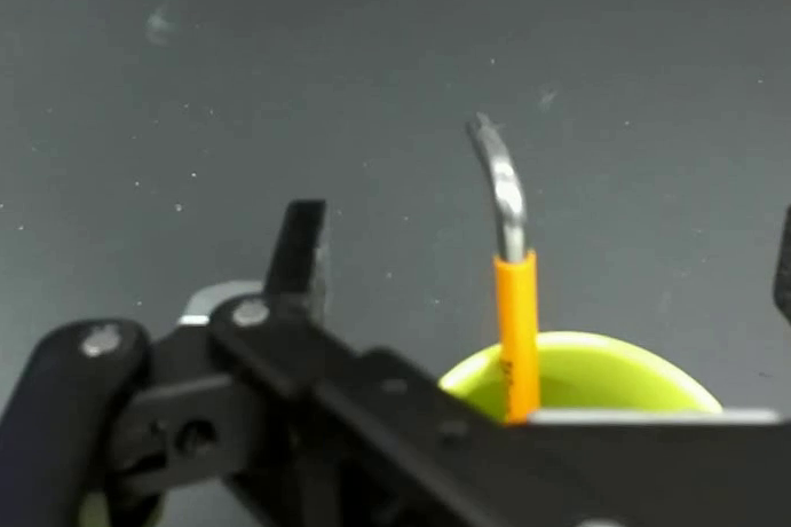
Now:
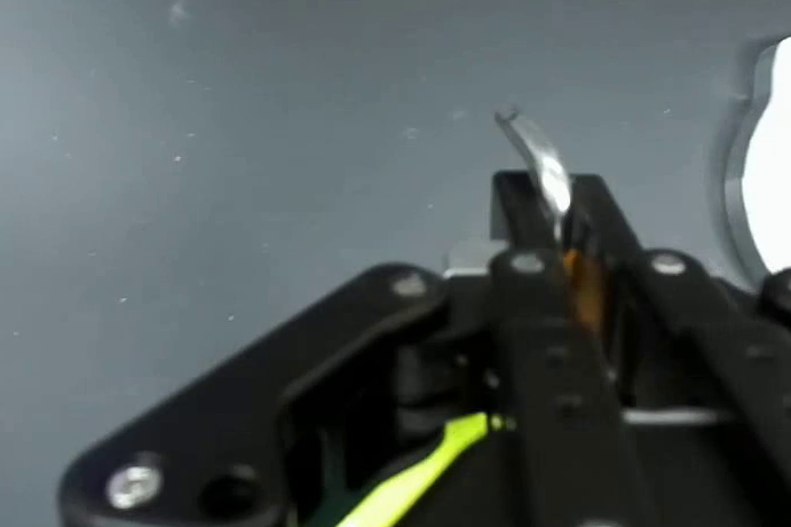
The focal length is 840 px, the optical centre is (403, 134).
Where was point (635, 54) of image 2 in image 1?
[746, 0]
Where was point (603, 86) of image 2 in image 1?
[720, 41]
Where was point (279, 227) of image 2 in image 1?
[340, 276]
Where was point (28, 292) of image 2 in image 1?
out of view
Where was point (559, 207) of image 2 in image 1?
on the gripper
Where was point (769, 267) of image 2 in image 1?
out of view
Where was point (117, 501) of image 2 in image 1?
on the gripper
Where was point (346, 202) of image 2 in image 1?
[426, 228]
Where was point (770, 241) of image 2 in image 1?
out of view
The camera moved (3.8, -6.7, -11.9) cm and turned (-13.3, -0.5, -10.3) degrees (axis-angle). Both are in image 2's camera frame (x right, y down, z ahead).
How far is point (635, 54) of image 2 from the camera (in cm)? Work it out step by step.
Same point in image 1: (746, 0)
Lens distortion: small
Without the rotation = (746, 0) rotated by (13.3, 0.5, 10.3) degrees = (813, -141)
Parallax in y = -141 - 54 = -195 px
Pixels from centre = -141 - 134 = -275 px
Depth = (focal length * move down - pixels from centre * move ahead) / parallax = (840 * (-6.7) - (-275) * (-11.9)) / (-195) = (-5628 - 3272.5) / (-195) = -8900.5 / (-195) = 45.6 cm
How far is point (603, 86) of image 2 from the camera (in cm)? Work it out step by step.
Same point in image 1: (720, 41)
Lens distortion: small
Without the rotation = (720, 41) rotated by (13.3, 0.5, 10.3) degrees = (774, -101)
Parallax in y = -101 - 86 = -187 px
Pixels from centre = -101 - 134 = -235 px
Depth = (focal length * move down - pixels from centre * move ahead) / parallax = (840 * (-6.7) - (-235) * (-11.9)) / (-187) = (-5628 - 2796.5) / (-187) = -8424.5 / (-187) = 45.1 cm
